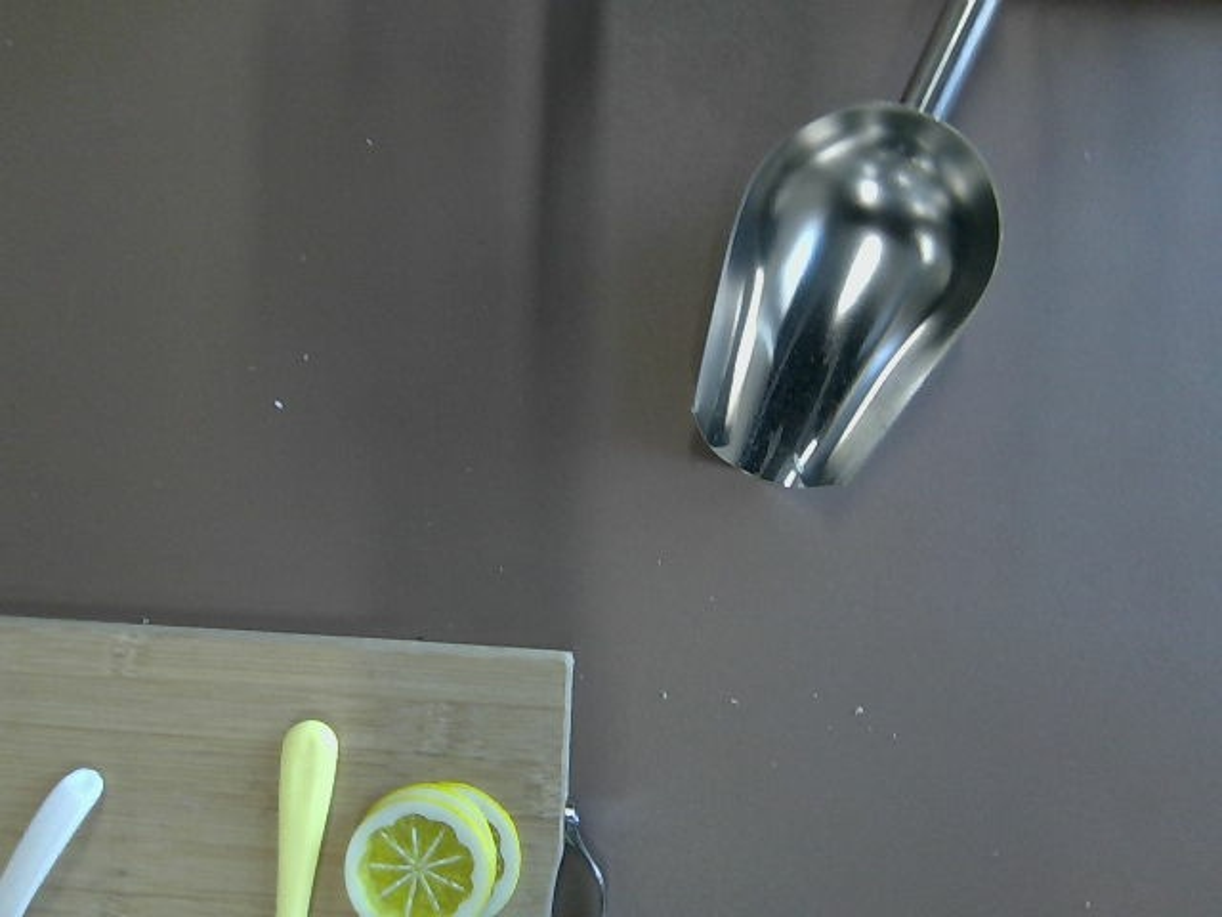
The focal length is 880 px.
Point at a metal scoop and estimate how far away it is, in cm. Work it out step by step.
Location: (867, 228)
Edge pixels: (746, 194), (989, 275)
Size in the image = √((989 − 746)² + (275 − 194)²) = 256 px
Actual size ≈ 9.6 cm
Distance = focal length × actual size / size in the image = 880 × 9.6 / 256 = 33.0 cm
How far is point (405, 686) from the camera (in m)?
0.362
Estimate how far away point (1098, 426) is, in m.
0.365
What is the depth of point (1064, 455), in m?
0.366
